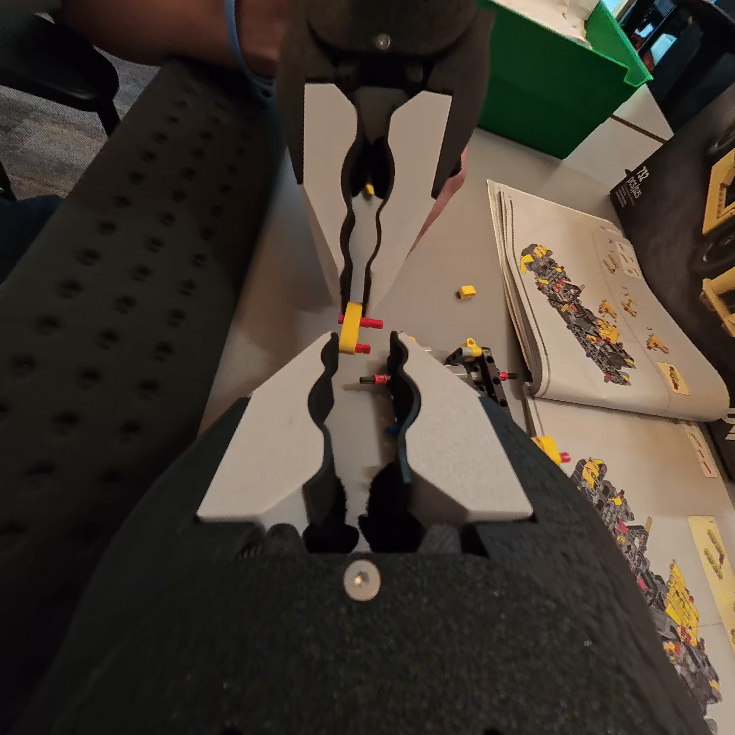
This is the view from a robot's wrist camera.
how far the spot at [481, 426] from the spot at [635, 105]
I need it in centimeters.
89.3
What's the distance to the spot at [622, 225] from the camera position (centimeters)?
40.3
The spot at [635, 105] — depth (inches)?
23.8
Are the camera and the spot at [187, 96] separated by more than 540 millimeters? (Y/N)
N
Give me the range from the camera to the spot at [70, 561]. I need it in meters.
0.121
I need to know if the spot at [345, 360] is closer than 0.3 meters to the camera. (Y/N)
Y
